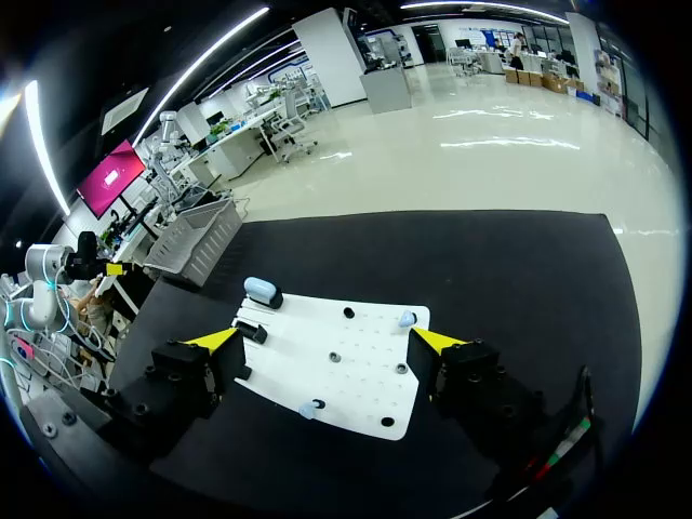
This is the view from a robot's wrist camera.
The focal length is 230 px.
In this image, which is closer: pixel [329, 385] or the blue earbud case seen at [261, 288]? pixel [329, 385]
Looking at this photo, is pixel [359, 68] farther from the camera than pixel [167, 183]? yes
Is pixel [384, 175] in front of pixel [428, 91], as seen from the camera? yes
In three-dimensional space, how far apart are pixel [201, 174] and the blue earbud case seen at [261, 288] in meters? about 4.52 m
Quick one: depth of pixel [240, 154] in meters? about 3.56 m
